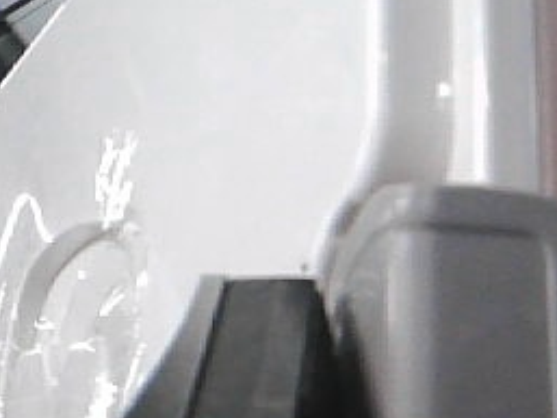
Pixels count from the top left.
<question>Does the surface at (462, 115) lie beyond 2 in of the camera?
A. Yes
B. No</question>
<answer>A</answer>
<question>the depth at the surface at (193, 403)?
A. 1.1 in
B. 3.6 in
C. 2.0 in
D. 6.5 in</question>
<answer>B</answer>
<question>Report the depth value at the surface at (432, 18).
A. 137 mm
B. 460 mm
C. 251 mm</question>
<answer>A</answer>
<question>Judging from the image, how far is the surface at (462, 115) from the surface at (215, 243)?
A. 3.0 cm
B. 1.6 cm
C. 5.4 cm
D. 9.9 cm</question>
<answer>C</answer>
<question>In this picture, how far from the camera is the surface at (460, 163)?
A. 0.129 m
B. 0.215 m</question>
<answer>A</answer>
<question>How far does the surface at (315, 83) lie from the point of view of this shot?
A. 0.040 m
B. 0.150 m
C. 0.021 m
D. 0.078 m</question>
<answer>B</answer>
